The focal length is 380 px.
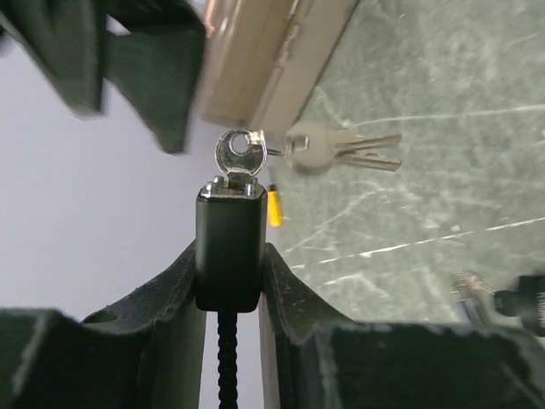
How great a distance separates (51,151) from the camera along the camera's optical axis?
693mm

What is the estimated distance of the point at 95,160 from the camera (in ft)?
2.389

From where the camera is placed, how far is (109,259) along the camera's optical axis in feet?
2.300

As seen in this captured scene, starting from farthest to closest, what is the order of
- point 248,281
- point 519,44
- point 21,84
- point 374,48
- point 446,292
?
point 21,84 > point 374,48 > point 446,292 > point 519,44 > point 248,281

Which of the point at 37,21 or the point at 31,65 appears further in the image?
the point at 31,65

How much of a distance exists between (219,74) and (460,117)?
414 millimetres

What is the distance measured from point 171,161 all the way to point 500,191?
1.985 feet

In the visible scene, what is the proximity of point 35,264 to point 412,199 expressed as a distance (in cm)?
63.1

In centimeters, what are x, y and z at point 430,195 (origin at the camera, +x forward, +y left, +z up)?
(51.1, -20.9, 1.2)

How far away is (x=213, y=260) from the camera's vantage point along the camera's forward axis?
9.8cm

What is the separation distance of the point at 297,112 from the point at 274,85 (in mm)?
99

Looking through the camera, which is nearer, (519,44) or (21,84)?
(519,44)

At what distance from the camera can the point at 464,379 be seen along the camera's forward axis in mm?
32

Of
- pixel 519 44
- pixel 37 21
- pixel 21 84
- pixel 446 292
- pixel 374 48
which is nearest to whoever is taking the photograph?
pixel 37 21

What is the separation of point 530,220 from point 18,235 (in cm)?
75.2

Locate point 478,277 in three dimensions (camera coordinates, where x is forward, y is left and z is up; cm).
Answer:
(44.6, -23.8, -8.4)

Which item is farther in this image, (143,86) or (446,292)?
(446,292)

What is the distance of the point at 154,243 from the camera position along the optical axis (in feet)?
2.448

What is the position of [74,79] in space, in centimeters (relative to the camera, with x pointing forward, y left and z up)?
(13.4, 7.3, 4.6)

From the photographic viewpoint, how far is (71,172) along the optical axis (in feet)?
2.305

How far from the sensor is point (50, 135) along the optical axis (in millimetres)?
698

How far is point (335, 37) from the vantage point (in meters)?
0.698

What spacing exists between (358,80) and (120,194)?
1.631 ft
